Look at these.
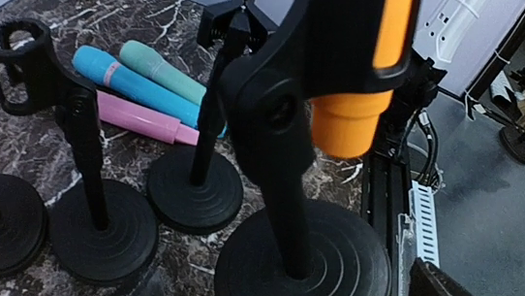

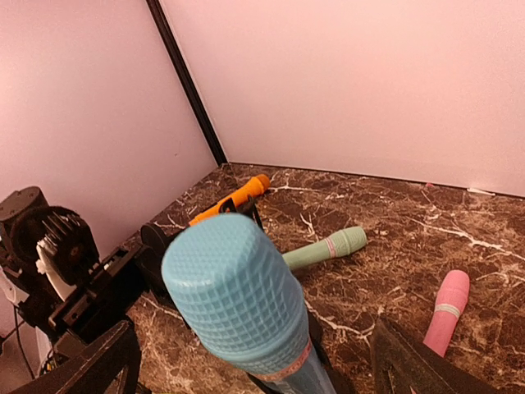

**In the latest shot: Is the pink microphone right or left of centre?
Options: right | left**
right

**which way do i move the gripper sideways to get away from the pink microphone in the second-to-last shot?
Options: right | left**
right

